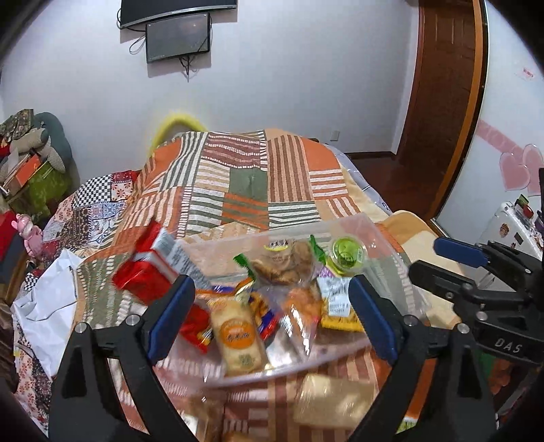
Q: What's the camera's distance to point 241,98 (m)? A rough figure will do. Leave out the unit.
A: 1.2
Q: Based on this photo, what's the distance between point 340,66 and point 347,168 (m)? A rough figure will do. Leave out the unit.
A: 1.2
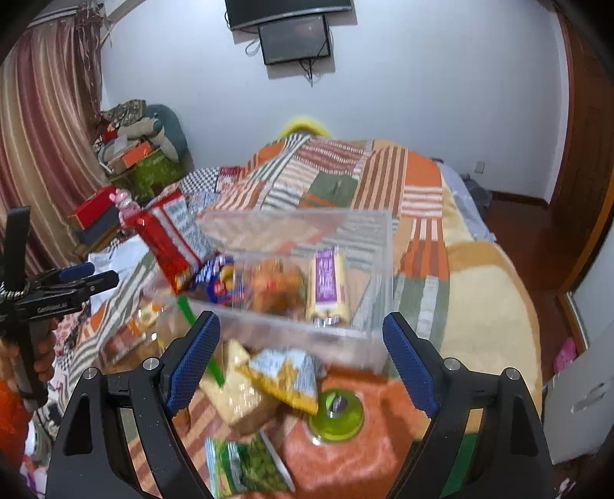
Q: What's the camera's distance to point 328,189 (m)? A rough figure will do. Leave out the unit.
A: 0.6
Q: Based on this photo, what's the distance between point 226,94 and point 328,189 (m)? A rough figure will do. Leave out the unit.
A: 1.3
